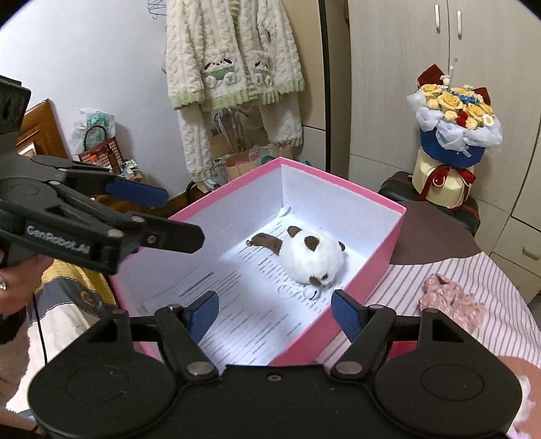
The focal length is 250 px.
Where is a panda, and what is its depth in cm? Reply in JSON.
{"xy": [311, 257], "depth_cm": 28.4}
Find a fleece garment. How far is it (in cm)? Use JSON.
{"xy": [233, 61], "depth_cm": 74.1}
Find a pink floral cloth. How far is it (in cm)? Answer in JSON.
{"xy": [453, 304], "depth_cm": 21.6}
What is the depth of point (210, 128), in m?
0.97
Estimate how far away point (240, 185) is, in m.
0.34
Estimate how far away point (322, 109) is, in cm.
102.8
